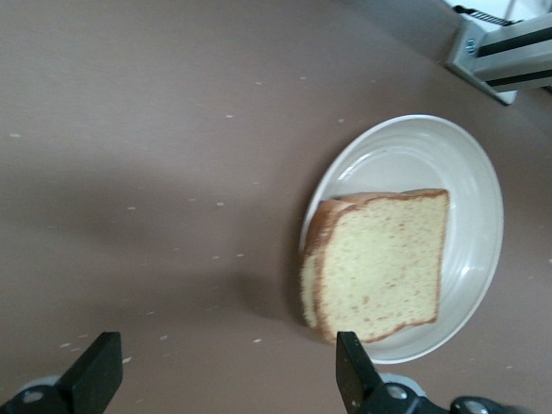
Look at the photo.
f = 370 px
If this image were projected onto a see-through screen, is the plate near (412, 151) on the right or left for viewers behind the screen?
Left.
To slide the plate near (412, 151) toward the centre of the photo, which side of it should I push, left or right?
Right.
